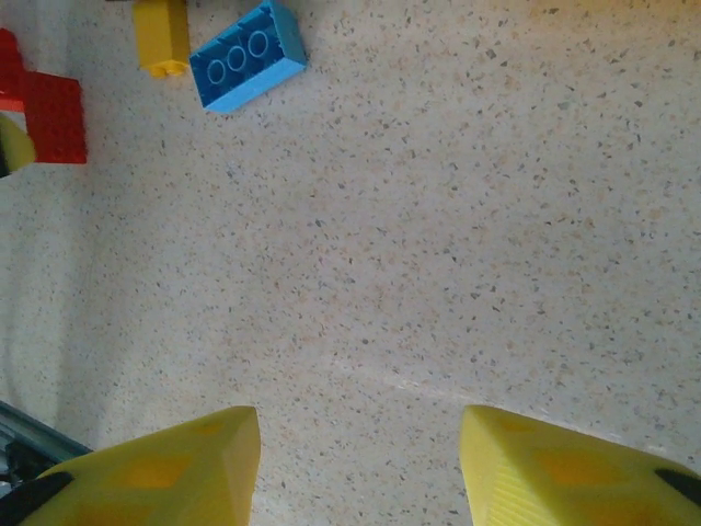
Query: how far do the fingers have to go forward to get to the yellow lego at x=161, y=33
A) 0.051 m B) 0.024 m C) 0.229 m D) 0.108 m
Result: C
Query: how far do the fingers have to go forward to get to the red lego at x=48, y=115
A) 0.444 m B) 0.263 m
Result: B
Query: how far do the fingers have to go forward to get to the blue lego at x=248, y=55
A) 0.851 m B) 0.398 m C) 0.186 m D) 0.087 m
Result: C
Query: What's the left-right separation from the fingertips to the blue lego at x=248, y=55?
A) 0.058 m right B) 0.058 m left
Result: B
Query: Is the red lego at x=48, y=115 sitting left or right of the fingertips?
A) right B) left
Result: B
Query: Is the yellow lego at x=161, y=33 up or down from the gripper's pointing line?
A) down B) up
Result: B
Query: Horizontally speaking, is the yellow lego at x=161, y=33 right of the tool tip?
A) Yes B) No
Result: B
